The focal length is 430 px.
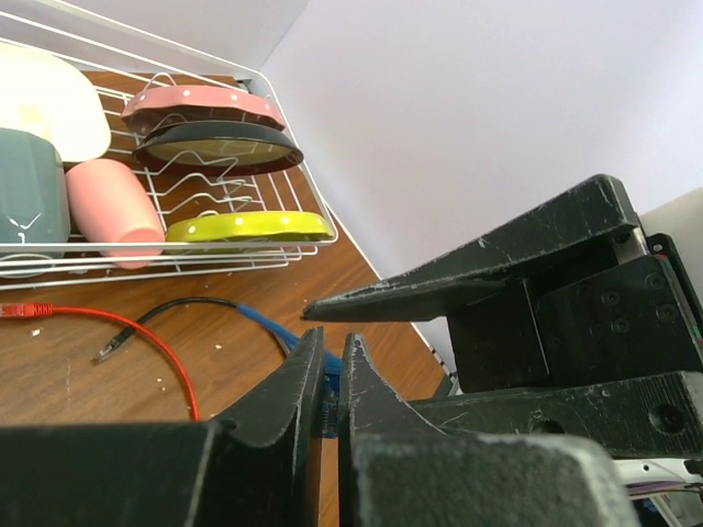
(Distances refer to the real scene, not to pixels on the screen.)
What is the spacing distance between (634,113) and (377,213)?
44.9 centimetres

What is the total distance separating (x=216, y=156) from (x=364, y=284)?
1.156ft

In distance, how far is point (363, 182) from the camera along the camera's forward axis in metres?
0.847

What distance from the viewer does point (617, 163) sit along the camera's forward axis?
63.0 cm

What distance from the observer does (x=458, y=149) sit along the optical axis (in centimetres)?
73.7

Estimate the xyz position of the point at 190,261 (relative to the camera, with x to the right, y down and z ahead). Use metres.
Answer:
(-0.190, -0.006, 0.484)

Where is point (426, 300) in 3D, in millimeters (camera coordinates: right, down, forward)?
(28, 13, 173)

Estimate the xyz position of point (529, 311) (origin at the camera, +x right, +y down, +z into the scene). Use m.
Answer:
(0.069, 0.018, 0.171)

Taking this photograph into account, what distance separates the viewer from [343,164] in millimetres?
853

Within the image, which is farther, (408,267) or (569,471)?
(408,267)

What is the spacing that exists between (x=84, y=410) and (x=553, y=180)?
69.0 cm

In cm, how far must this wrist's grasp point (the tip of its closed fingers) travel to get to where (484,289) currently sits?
6.5

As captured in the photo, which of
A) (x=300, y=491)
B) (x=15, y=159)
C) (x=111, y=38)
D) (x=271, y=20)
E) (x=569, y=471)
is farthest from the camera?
(x=271, y=20)

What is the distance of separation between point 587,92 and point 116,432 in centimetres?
73.4

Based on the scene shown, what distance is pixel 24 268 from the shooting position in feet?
1.195

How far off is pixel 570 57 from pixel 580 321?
0.607m

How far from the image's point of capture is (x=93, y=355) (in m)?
0.417

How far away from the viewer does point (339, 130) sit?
83.3 centimetres

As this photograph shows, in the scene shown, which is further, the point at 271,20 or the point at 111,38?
the point at 271,20

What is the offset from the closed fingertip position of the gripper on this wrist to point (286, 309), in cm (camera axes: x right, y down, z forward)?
(-9.7, 3.7, 47.5)

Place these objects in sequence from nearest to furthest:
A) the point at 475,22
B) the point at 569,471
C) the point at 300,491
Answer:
1. the point at 569,471
2. the point at 300,491
3. the point at 475,22

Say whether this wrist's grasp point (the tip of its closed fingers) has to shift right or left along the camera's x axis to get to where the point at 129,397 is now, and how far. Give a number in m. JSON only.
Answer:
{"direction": "left", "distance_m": 0.219}

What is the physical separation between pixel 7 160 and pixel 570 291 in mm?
428

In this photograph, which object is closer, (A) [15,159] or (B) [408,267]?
(A) [15,159]

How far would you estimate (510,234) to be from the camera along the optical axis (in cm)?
15.9

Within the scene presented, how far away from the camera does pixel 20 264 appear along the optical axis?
34.0 centimetres

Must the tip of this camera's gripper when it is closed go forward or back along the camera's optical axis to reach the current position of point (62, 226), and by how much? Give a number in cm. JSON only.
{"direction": "forward", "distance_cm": 22.5}
